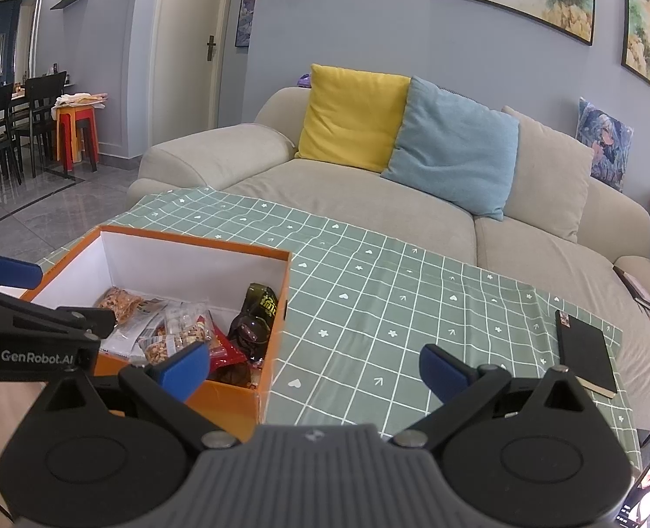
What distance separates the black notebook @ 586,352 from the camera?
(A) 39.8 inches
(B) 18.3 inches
B
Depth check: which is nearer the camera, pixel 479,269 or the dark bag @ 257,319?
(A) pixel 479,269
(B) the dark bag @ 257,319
B
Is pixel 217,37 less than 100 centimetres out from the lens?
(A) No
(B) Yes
A
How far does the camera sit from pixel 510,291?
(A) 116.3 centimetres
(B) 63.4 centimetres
B
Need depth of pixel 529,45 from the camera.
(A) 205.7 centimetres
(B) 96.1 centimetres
B
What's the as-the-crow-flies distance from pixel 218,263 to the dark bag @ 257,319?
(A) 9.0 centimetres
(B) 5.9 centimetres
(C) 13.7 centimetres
A
